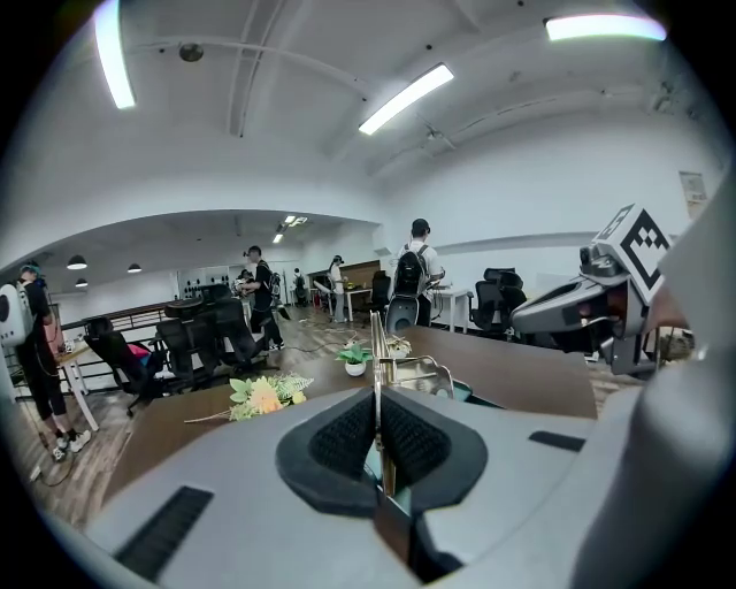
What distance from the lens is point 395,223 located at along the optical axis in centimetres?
321.4

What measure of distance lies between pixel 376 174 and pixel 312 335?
342.3cm

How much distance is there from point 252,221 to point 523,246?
231.05 inches

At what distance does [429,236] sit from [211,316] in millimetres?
3091

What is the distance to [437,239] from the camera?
265.8 centimetres

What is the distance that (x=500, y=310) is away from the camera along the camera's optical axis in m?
1.683

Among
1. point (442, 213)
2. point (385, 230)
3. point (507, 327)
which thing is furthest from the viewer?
point (385, 230)

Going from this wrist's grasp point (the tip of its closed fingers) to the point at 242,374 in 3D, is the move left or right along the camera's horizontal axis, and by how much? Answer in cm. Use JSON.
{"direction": "left", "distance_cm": 138.2}

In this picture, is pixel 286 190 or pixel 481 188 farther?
pixel 286 190

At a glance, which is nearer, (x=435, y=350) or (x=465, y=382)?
(x=465, y=382)

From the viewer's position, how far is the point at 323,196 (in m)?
2.567

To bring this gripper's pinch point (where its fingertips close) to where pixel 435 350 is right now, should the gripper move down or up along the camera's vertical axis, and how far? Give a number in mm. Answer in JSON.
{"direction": "down", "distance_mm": 152}

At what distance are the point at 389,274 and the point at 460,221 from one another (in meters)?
1.731

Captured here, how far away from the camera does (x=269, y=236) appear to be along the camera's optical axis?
14.378 ft

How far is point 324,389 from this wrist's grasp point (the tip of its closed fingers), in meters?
0.408

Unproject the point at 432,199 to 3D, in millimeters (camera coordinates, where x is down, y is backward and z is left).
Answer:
(-1607, -2544, -1023)

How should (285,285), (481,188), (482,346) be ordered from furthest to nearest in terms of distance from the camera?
(285,285) → (481,188) → (482,346)

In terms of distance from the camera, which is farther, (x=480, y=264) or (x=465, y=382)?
(x=480, y=264)

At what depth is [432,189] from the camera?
8.191ft

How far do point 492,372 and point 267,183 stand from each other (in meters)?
3.089

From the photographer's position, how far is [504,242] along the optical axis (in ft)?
6.460

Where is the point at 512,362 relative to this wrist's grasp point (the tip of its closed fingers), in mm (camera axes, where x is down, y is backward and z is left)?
(159, -334, -445)

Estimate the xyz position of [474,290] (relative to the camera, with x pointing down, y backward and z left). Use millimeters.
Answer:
(-99, -2422, -1584)

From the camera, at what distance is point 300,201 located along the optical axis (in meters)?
2.362

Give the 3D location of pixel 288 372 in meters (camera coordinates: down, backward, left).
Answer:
(0.254, -0.525, 0.279)

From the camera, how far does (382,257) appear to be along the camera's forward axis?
367.3cm

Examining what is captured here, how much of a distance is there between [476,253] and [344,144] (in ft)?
8.706
